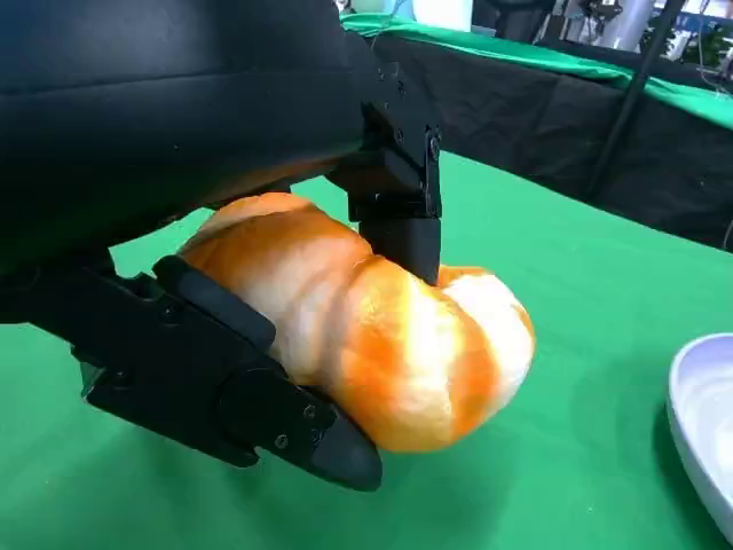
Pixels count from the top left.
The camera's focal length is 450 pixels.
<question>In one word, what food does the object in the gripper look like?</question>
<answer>bread</answer>
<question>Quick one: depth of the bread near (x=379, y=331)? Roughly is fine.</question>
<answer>100 millimeters</answer>
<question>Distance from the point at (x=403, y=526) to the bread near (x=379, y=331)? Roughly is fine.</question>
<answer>86 millimeters</answer>
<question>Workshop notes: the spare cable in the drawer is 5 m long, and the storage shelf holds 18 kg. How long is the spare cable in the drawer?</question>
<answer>5 m</answer>
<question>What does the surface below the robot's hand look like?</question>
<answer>a plain green surface</answer>
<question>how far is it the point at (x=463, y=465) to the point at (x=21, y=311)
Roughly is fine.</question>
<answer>153 millimeters</answer>
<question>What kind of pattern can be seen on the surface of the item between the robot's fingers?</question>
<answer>orange-brown and cream bands</answer>
